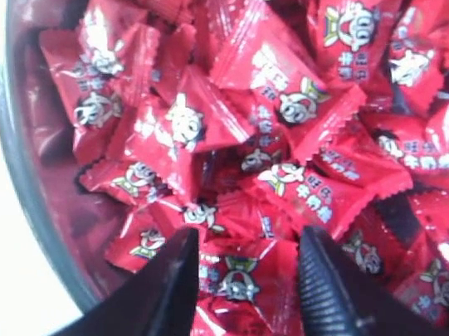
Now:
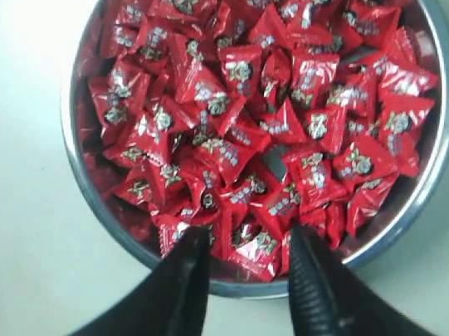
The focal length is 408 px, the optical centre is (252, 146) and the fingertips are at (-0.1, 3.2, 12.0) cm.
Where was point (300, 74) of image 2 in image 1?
out of view
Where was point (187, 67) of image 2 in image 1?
[235, 13]
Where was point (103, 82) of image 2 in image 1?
[69, 41]
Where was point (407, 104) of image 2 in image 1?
out of view
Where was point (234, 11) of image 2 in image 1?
out of view
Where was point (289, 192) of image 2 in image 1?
[432, 283]
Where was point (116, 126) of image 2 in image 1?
[101, 128]
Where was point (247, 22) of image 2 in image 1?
out of view
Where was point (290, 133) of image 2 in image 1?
out of view
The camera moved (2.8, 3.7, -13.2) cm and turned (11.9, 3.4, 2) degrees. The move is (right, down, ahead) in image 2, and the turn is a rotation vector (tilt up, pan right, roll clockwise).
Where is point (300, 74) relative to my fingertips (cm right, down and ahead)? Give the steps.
In image 1: out of view, so can't triangulate
Depth ≈ 24.8 cm
Right of the camera = (x - centre x) × depth / focal length = (300 - 252) × 24.8 / 408 = 2.9 cm
Down from the camera = (y - centre y) × depth / focal length = (74 - 146) × 24.8 / 408 = -4.4 cm
Offset = (right, down, depth) - fingertips = (2.9, -4.4, 24.8) - (-0.1, 3.2, 12.0) = (3.0, -7.6, 12.8) cm
Would closing now pinch that exact spot? no
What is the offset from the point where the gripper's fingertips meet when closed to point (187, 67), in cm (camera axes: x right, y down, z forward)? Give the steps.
In image 1: (235, 13)
Lens distortion: small
Corrected for the turn = (235, 13) rotated by (-11.9, -3.4, -2) degrees = (209, 103)
Parallax in y = 103 - 67 = 36 px
Pixels from centre = 103 - 146 = -43 px
Depth = (focal length × move down - pixels from centre × move ahead) / parallax = (408 × 3.7 - (-43) × (-13.2)) / 36 = (1509.6 - 567.6) / 36 = 942 / 36 = 26.2 cm
Right of the camera = (x - centre x) × depth / focal length = (187 - 252) × 26.2 / 408 = -4.2 cm
Down from the camera = (y - centre y) × depth / focal length = (67 - 146) × 26.2 / 408 = -5.1 cm
Offset = (right, down, depth) - fingertips = (-4.2, -5.1, 26.2) - (-0.1, 3.2, 12.0) = (-4.1, -8.3, 14.2) cm
Would closing now pinch that exact spot? no
